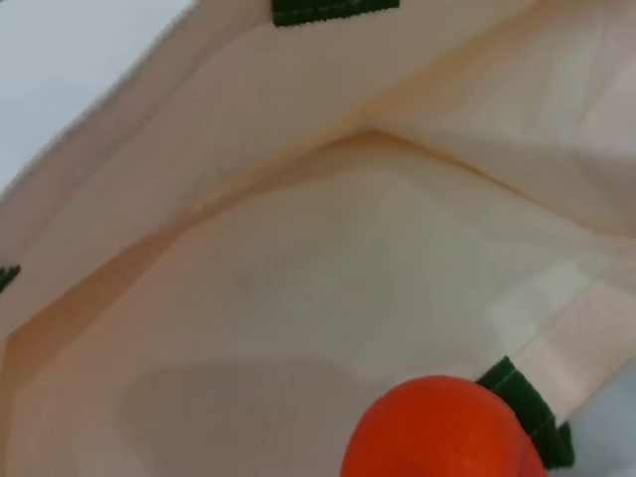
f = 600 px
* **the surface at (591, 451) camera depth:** 25.6 cm.
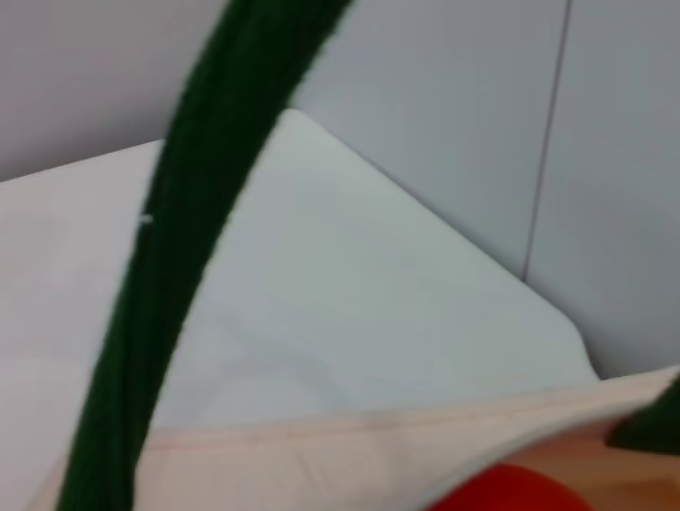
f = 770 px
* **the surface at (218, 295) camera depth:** 51.0 cm.
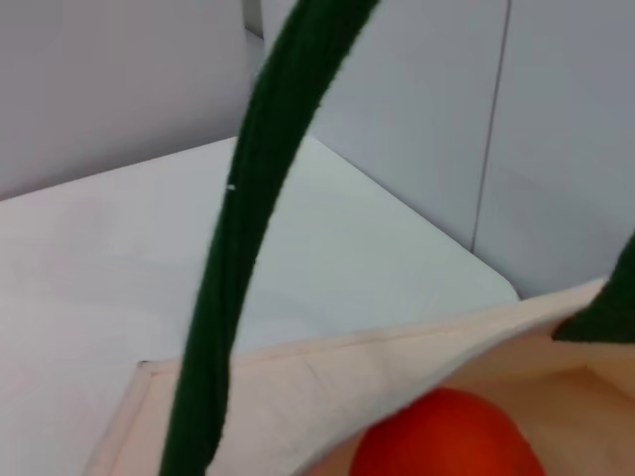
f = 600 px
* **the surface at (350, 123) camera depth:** 63.9 cm.
